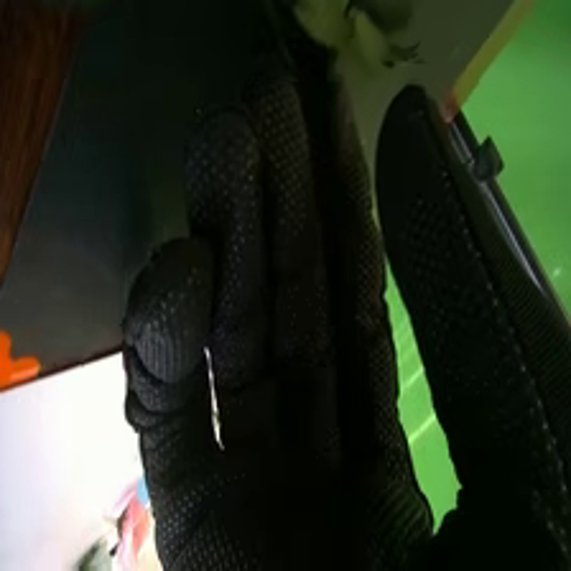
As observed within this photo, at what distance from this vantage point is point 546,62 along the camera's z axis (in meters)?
0.999

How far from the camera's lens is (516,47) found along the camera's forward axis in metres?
1.030

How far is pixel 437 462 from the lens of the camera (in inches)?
46.47

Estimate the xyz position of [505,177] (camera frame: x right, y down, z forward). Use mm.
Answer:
(798, -219, 1046)

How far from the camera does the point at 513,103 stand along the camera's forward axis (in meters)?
1.034

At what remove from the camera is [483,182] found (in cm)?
38.1

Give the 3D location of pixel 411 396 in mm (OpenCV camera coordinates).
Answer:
(527, 272, 1226)

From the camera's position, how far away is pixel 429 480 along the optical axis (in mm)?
1188

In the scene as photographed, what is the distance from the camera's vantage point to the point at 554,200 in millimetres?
1001

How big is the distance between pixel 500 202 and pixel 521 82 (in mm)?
920

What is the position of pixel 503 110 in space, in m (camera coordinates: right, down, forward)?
(0.788, -0.356, 1.045)

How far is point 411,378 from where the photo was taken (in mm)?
1227

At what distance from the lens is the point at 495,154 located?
1.249ft
